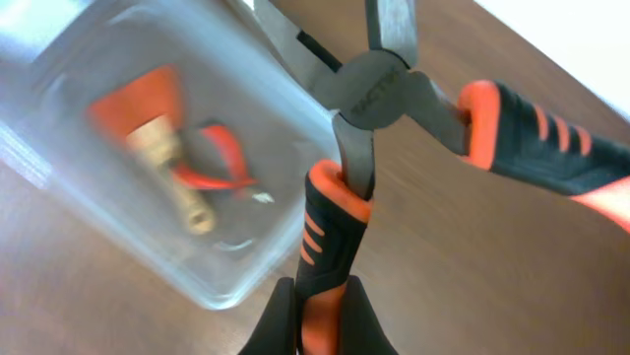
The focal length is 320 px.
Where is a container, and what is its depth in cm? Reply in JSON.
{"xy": [121, 37], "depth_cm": 35.5}
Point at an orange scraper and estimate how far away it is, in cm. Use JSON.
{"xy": [136, 114], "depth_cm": 34.5}
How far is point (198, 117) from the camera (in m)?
0.357
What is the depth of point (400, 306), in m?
0.363
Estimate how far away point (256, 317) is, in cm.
34.9
